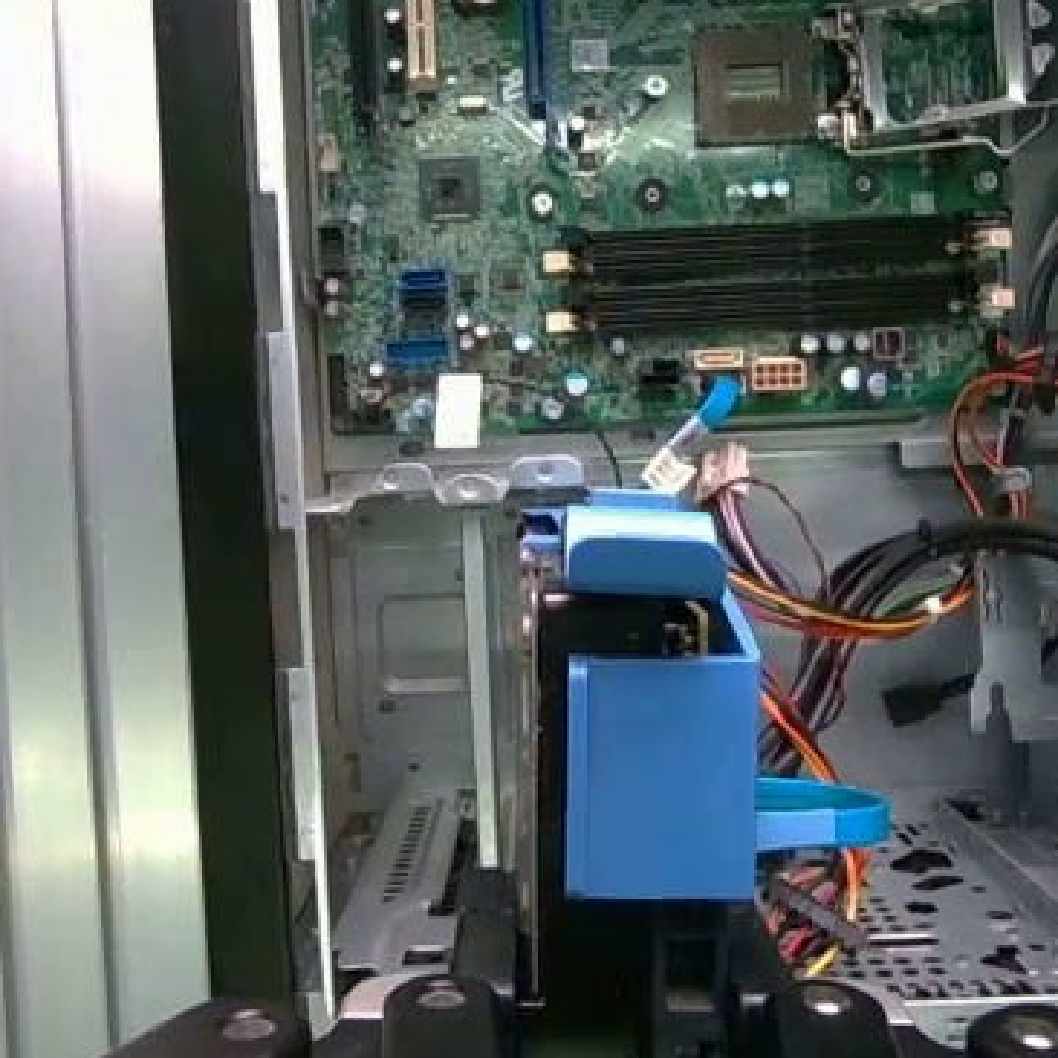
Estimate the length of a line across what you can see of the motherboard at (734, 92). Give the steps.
Actual span ≈ 24.4 cm
Edges: (316, 105), (1021, 84)
Apparent span = √((1021 - 316)² + (105 - 84)²) = 705 px
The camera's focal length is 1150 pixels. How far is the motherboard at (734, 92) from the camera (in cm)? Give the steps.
Distance = focal length × actual span / apparent span = 1150 × 24.4 / 705 = 39.8 cm
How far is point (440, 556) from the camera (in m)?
0.426
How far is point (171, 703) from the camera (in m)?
0.434
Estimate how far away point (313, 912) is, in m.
0.262
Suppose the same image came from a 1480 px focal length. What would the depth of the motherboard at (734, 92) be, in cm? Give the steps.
Distance = focal length × actual span / apparent span = 1480 × 24.4 / 705 = 51.2 cm
